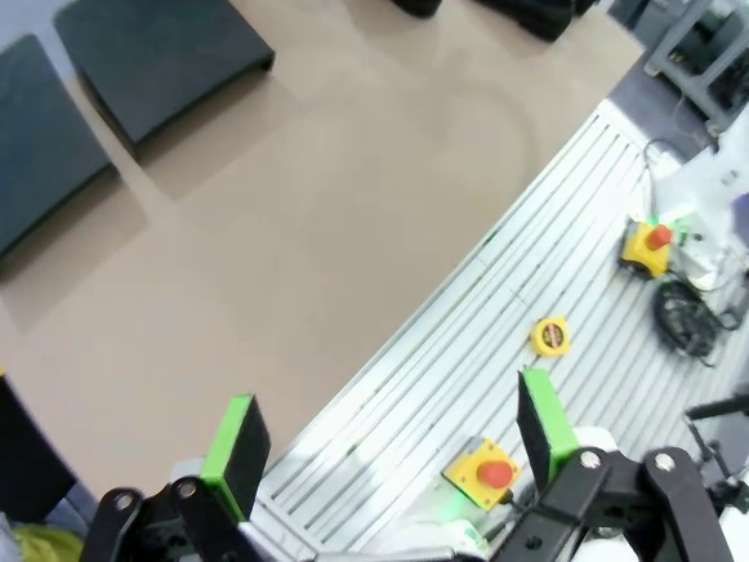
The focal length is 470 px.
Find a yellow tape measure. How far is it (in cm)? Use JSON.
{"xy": [551, 334], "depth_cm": 69.0}
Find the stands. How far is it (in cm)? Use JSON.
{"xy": [163, 40], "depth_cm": 50.1}
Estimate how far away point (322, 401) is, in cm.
48.1
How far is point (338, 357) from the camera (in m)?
0.500
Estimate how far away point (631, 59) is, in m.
0.791
